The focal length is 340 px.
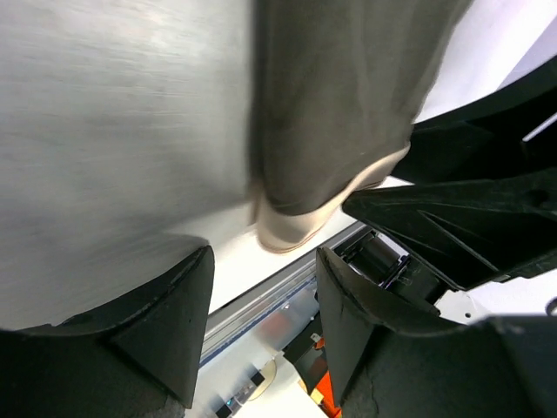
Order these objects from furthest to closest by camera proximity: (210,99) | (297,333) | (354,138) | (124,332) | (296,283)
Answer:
(297,333) > (296,283) > (354,138) > (210,99) > (124,332)

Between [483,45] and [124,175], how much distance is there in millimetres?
324

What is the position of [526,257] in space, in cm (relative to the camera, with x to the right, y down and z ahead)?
(11.6, 2.1, 15.7)

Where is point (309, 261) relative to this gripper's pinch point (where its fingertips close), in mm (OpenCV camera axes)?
(40, 35, 217)

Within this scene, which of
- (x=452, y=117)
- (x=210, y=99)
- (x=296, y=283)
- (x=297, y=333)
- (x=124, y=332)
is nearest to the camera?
(x=124, y=332)

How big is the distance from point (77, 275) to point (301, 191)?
0.078m

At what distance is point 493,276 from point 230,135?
149 mm

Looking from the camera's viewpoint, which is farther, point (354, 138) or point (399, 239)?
point (399, 239)

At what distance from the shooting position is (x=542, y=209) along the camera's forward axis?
0.135m

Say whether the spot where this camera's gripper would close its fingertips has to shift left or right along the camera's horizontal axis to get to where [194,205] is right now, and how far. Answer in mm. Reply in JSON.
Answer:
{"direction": "left", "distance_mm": 24}

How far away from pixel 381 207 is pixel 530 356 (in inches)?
5.54

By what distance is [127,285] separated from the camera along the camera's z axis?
0.121 m

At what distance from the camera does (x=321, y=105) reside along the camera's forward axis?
0.330 ft

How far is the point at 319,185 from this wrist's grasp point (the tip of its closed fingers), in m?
0.039

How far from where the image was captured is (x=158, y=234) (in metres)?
0.115

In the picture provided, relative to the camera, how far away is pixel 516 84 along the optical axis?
0.171 metres

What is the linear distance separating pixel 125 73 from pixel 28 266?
5.3 cm

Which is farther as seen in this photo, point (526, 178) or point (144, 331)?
point (526, 178)

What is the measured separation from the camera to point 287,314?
52.6cm

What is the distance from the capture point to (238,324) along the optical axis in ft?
1.025

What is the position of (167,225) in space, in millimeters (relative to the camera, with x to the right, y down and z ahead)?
(-37, 4, 116)

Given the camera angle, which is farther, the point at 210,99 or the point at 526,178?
the point at 526,178

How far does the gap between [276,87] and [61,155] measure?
0.056 meters

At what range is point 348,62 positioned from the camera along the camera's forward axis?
0.094 metres

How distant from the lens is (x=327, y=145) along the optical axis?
0.116 metres

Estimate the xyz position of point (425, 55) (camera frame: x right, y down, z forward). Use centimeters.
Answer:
(5.0, -5.3, 11.5)

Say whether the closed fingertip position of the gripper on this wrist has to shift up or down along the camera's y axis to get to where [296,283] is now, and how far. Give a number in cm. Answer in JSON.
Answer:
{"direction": "down", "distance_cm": 6.4}
